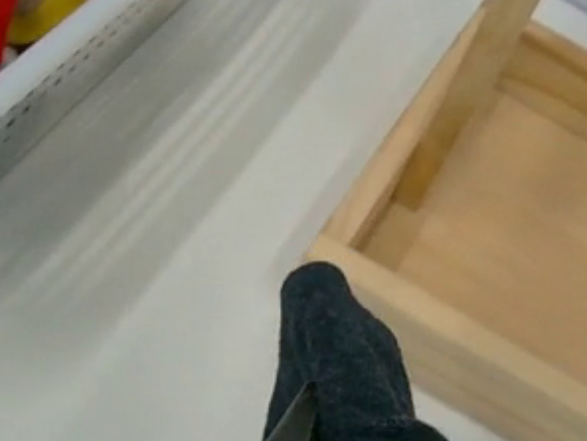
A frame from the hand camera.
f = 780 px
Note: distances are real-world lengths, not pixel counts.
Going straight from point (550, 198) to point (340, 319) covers 0.34 m.
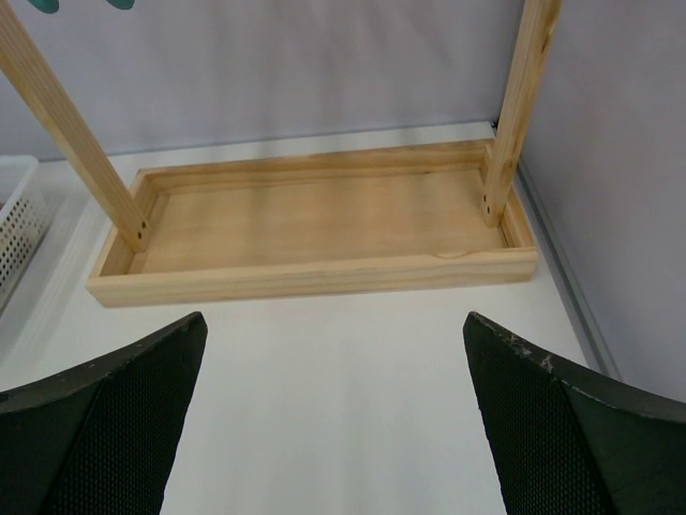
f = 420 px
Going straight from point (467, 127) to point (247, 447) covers 0.63 m.
